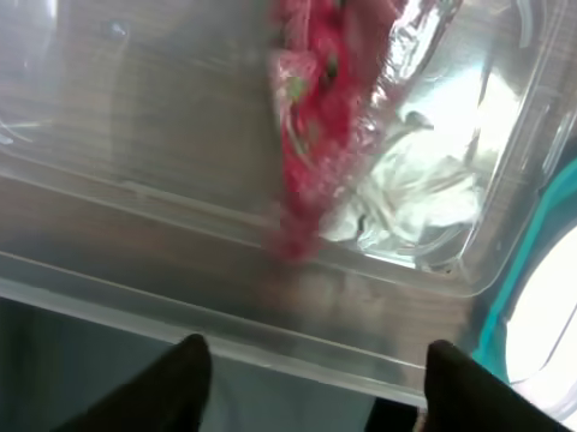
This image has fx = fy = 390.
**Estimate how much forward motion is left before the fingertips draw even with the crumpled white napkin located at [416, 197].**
3.3 in

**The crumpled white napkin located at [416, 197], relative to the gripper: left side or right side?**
right

